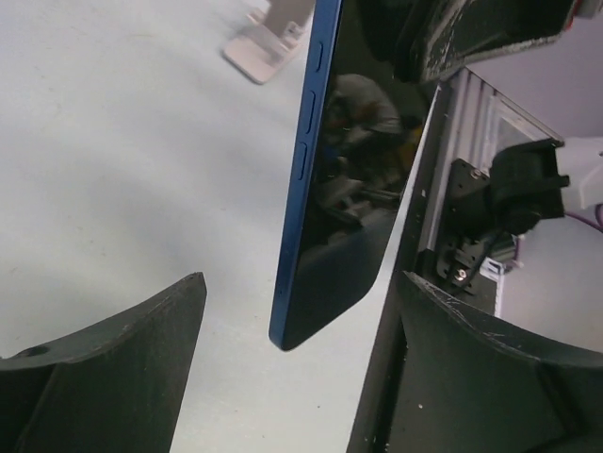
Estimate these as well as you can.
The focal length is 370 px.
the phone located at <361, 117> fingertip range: 65 mm
